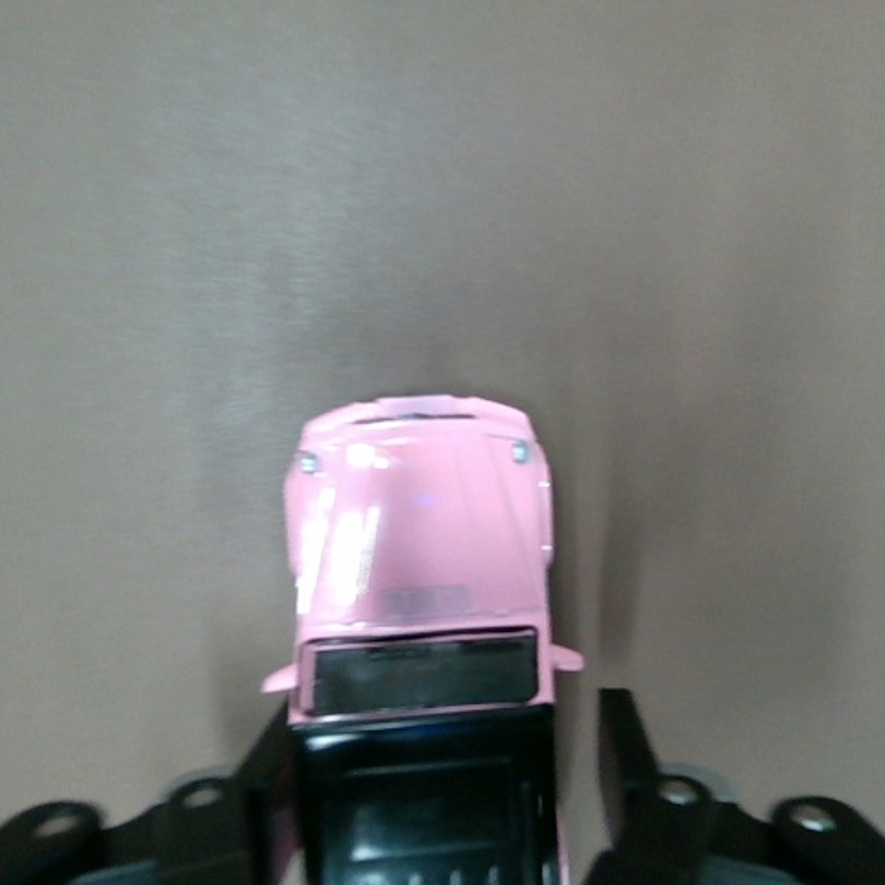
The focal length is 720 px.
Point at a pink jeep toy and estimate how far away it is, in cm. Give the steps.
Position in the image: (417, 681)
Opposite edges: (297, 640), (550, 640)
Span in pixels = 550 - 297 = 253 px
Physical span ≈ 4.4 cm
Depth = focal length × physical span / span in pixels = 720 × 4.4 / 253 = 12.5 cm
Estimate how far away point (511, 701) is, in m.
0.12
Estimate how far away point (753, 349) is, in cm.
16.3
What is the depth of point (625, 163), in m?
0.16
